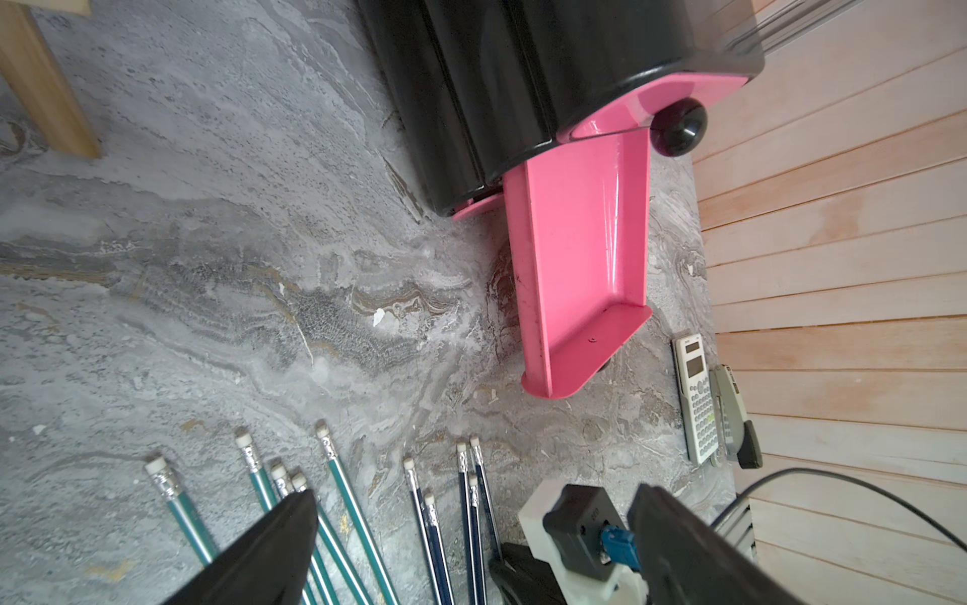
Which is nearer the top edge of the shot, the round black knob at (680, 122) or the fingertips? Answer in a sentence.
The round black knob at (680, 122) is closer to the top edge than the fingertips.
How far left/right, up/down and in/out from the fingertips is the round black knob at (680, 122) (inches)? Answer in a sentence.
4.7 inches right, 3.5 inches up and 6.3 inches forward to get there.
